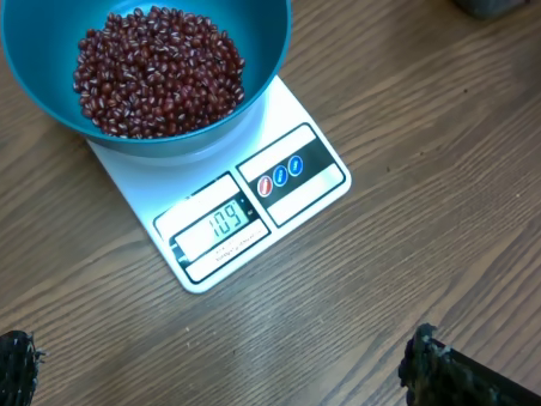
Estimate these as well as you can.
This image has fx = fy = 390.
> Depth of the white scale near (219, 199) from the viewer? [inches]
11.2
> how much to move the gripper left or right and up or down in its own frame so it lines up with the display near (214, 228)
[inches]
left by 0.3, then down by 2.3
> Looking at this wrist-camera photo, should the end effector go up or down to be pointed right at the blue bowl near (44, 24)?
up
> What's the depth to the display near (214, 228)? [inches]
11.1
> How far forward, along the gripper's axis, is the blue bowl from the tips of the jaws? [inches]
8.1
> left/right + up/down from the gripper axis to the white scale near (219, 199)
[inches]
left by 0.2, then down by 1.6
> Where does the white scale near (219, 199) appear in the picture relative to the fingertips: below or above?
above
